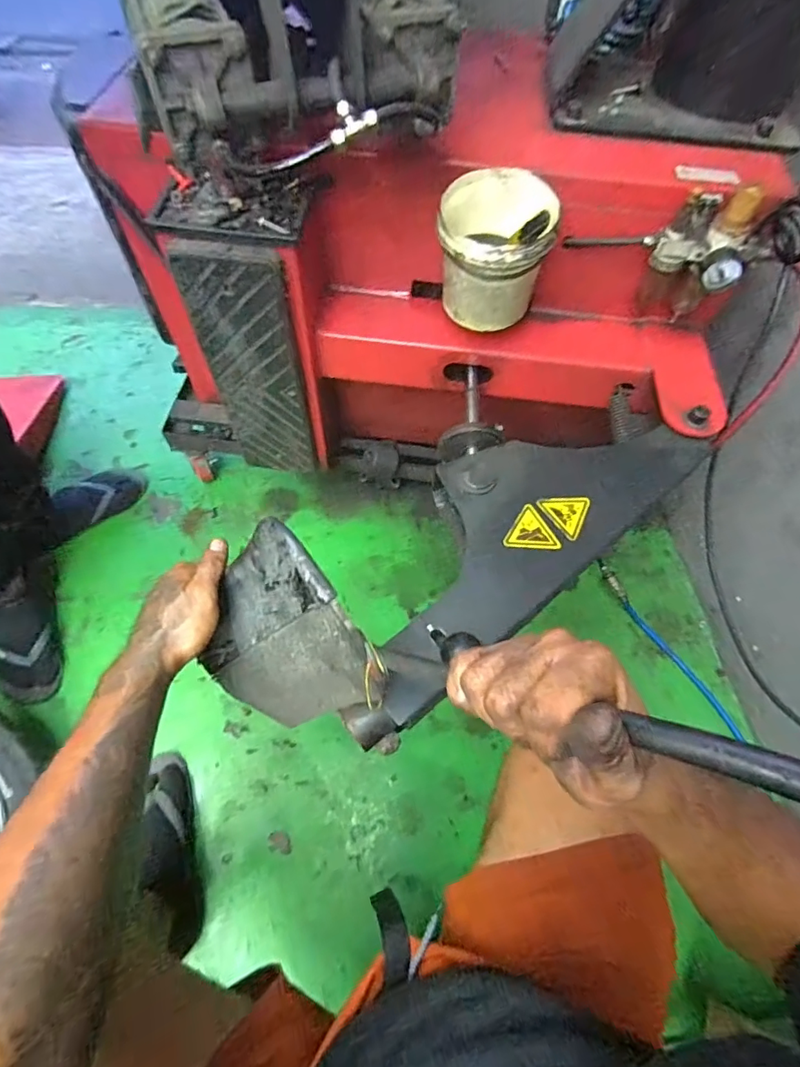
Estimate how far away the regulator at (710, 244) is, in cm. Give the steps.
Opposite edges: (642, 306), (762, 189)
Actual span ≈ 19.3 cm
Span in pixels = √((762 − 642)² + (306 − 189)²) = 168 px
Focal length ≈ 480 px
Depth = focal length × actual span ÷ span in pixels = 480 × 19.3 ÷ 168 = 55.1 cm
